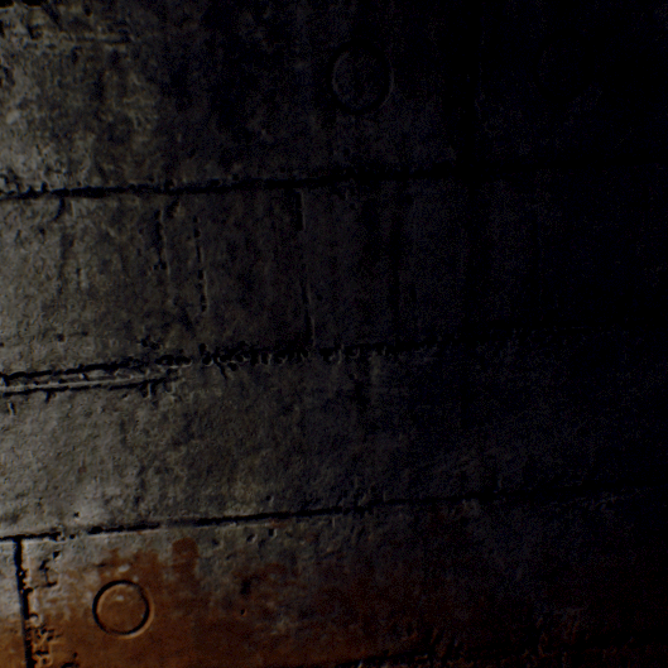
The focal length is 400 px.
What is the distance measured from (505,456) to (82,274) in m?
0.93

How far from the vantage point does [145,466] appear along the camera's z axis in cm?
81

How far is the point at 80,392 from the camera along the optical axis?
81 cm

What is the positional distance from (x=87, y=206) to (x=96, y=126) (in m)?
0.14

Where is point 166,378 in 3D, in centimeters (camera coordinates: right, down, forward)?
(-34, 9, 81)

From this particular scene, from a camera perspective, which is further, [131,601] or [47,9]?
[131,601]

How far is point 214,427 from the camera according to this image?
0.81 m

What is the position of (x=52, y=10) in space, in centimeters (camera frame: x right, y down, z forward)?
(-48, -55, 73)

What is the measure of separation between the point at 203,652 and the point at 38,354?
2.30ft

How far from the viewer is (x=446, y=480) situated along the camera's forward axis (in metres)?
0.82

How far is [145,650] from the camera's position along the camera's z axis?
808 mm

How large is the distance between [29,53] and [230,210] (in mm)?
425

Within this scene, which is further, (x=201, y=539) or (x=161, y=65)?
(x=201, y=539)

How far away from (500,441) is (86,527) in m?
0.87

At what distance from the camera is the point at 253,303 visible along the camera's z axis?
2.68 ft

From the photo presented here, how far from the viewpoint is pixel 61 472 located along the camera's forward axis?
0.81 m

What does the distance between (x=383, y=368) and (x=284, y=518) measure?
1.22 ft

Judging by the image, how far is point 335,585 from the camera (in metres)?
0.82

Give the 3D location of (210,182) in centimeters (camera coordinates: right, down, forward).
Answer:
(-24, -29, 80)

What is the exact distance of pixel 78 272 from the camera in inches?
31.7

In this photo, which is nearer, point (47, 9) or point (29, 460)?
point (47, 9)
